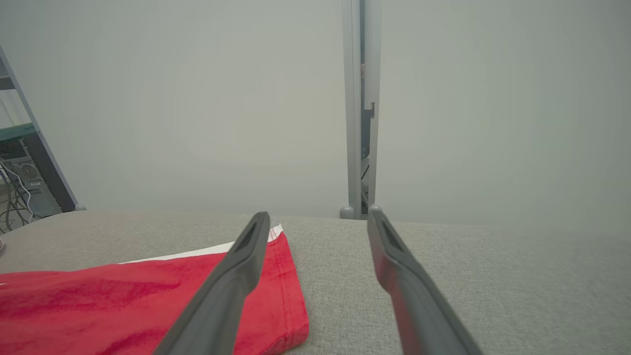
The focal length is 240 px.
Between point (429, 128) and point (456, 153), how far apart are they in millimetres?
86

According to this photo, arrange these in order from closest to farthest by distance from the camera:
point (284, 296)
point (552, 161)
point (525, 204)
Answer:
1. point (284, 296)
2. point (552, 161)
3. point (525, 204)

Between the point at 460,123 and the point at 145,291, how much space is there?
0.619 meters

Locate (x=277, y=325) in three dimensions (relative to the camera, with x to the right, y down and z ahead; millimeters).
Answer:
(-30, 100, 190)

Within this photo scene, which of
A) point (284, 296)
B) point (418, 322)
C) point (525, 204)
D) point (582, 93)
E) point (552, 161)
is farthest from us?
point (525, 204)

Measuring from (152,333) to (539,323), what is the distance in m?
0.309

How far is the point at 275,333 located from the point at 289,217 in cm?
22.3

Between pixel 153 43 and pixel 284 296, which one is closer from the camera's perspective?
pixel 284 296

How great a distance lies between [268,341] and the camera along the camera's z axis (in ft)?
0.586

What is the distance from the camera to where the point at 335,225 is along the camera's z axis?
0.365m

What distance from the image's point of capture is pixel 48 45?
0.613 meters

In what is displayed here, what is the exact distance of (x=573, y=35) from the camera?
417 millimetres

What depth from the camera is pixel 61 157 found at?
2.561 feet

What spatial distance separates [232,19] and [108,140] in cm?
53.1

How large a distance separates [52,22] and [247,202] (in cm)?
69.1

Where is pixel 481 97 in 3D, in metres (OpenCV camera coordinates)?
(0.346, -0.208, 0.497)

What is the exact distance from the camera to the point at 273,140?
62.8cm

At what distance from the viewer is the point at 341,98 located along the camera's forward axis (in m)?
0.556

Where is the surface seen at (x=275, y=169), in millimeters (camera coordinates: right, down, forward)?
(-108, -76, 665)

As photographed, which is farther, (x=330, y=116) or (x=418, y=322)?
(x=330, y=116)

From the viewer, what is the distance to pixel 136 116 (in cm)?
66.6

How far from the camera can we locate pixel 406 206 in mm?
649

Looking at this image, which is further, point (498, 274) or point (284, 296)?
point (498, 274)
